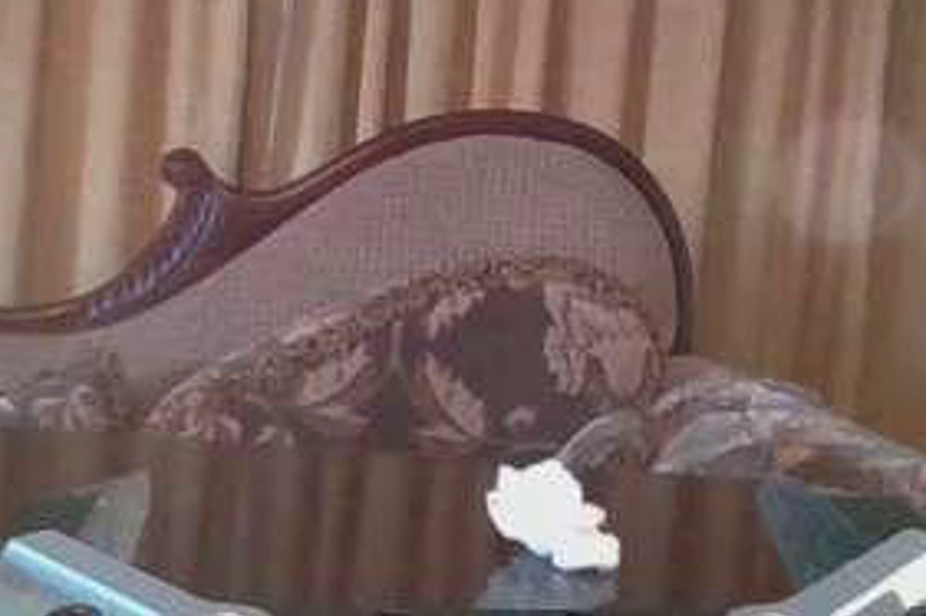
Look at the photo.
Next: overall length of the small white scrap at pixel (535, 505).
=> ~6.6 cm.
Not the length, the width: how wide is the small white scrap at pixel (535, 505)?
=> ~4.0 cm.
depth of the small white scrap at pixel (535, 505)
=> ~62.9 cm.
